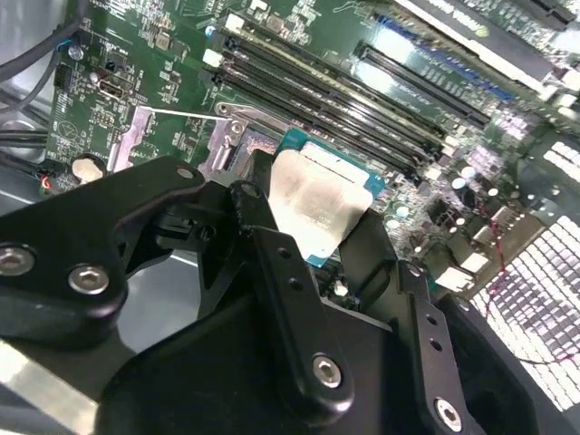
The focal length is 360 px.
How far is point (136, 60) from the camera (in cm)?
20.8
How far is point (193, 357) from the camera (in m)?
0.064
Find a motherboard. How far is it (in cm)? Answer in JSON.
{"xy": [436, 92], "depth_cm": 20.8}
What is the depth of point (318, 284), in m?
0.295
